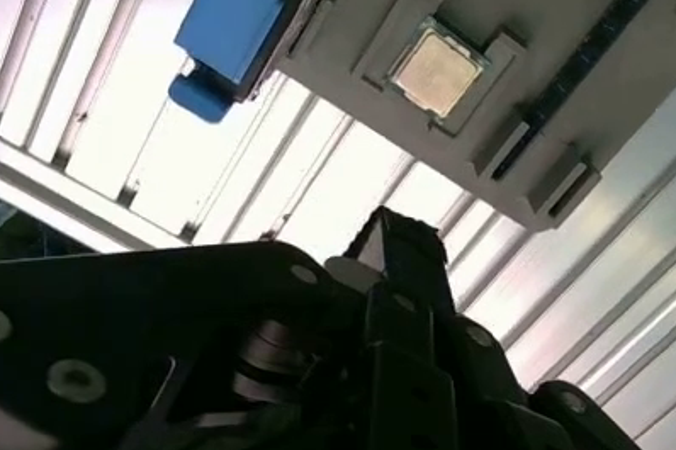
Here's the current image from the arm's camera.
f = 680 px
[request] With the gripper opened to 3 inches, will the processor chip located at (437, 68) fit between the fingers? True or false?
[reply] True
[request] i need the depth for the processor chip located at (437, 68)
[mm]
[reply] Approx. 317 millimeters
